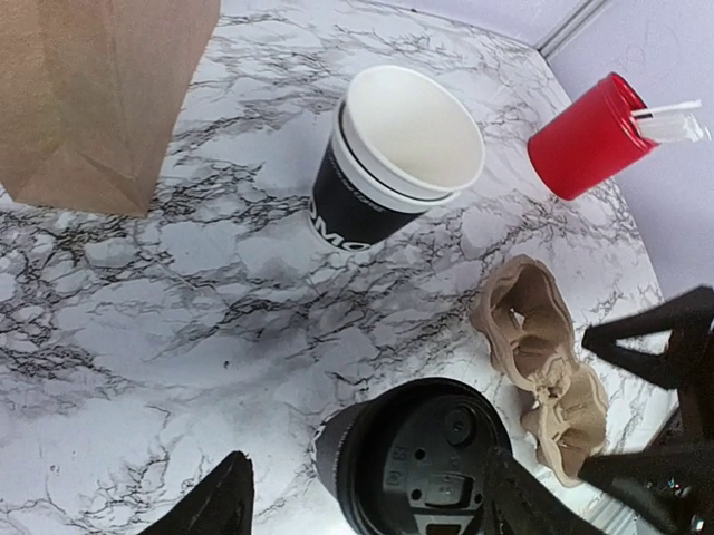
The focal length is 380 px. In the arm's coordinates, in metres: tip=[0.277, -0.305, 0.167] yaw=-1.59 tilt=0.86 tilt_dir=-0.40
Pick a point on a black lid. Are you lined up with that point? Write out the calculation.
Black lid: pixel (413, 479)
Going straight down, the gripper lands at: (273, 432)
Gap right in the image: about 0.035 m
Gap up in the image: about -0.012 m
Image right, in the arm's axes = (cos(yaw), sin(yaw)) = (cos(-1.59), sin(-1.59)) = (-0.019, -1.000)
Image up, in the arm's axes = (-sin(yaw), cos(yaw)) = (1.000, -0.019)
Move = gap right * image right + gap up * image up = 0.035 * (-0.019, -1.000) + (-0.012) * (1.000, -0.019) = (-0.013, -0.035) m
Target = tip + move = (0.277, -0.305) + (-0.013, -0.035) = (0.264, -0.340) m
Distance to move = sqrt((-0.013)^2 + (-0.035)^2) = 0.037 m
Lined up (within 0.02 m)? 0.037 >= 0.02, so no
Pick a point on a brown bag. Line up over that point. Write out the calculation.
Brown bag: pixel (97, 71)
Going straight down, the gripper lands at: (273, 432)
Gap right in the image: about -0.117 m
Gap up in the image: about 0.146 m
Image right, in the arm's axes = (cos(yaw), sin(yaw)) = (cos(-1.59), sin(-1.59)) = (-0.019, -1.000)
Image up, in the arm's axes = (-sin(yaw), cos(yaw)) = (1.000, -0.019)
Move = gap right * image right + gap up * image up = -0.117 * (-0.019, -1.000) + 0.146 * (1.000, -0.019) = (0.148, 0.114) m
Target = tip + move = (0.277, -0.305) + (0.148, 0.114) = (0.425, -0.191) m
Distance to move = sqrt(0.148^2 + 0.114^2) = 0.187 m
Lined up to begin with (within 0.02 m)? 0.187 >= 0.02, so no
